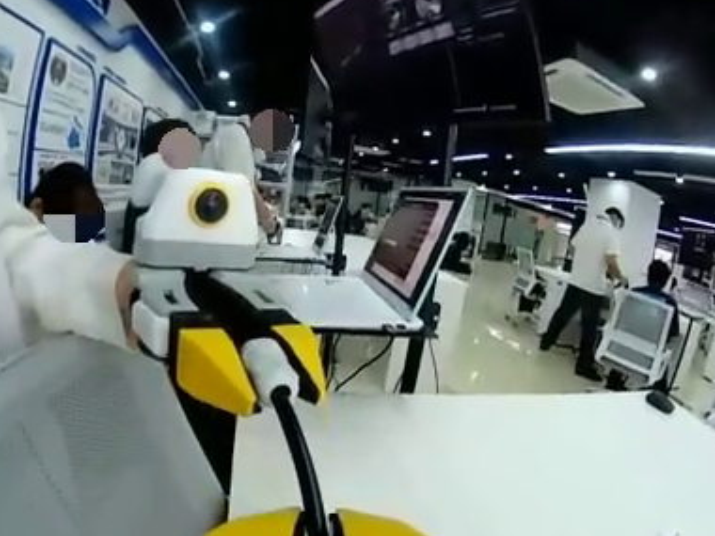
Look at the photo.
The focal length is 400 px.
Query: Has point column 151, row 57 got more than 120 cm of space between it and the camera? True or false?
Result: true
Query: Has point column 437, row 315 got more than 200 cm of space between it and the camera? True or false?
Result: false
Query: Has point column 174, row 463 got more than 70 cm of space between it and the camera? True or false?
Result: false
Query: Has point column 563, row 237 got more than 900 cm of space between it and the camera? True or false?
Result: false
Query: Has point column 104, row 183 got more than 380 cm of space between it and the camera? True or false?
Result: false
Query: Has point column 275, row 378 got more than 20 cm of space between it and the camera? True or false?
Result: false
